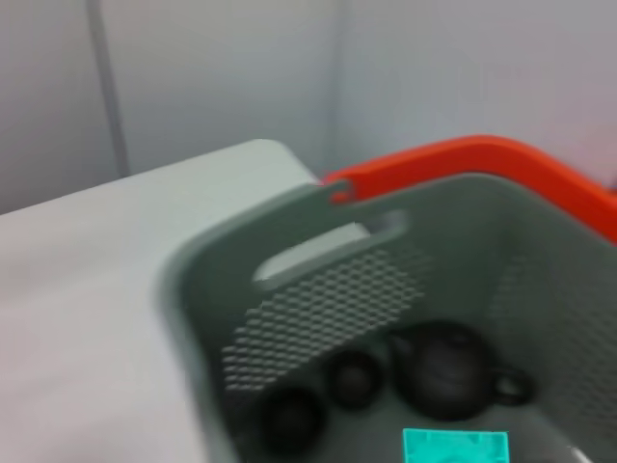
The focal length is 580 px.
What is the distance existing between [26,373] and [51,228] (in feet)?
0.560

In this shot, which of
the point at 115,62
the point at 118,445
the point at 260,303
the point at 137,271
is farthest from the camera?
the point at 115,62

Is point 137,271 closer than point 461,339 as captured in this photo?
No

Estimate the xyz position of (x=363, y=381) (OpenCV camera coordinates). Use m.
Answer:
(0.038, 0.113, 0.450)

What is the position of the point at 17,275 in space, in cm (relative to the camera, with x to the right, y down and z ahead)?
(-27.2, 3.7, 54.0)

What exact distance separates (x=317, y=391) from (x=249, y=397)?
0.054 meters

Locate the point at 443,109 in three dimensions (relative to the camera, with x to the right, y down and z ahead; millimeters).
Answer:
(112, -108, 508)

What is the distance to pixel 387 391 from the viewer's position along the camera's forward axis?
18.07 inches

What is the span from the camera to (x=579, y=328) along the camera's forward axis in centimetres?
38.6

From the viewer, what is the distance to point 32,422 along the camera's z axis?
0.436m

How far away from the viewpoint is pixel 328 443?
430mm

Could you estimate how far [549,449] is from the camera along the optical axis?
432 mm

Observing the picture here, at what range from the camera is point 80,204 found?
0.613 m

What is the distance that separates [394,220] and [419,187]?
1.45 inches

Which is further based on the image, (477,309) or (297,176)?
(297,176)

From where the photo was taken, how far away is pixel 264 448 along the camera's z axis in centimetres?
42.3

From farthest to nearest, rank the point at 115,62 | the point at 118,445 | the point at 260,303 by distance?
the point at 115,62, the point at 118,445, the point at 260,303

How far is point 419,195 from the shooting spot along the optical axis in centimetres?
39.4

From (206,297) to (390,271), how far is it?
0.155 m

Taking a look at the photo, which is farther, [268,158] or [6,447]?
[268,158]

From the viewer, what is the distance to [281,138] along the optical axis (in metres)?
0.819

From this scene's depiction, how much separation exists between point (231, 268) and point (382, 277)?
140mm

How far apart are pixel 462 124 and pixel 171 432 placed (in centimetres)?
33.5
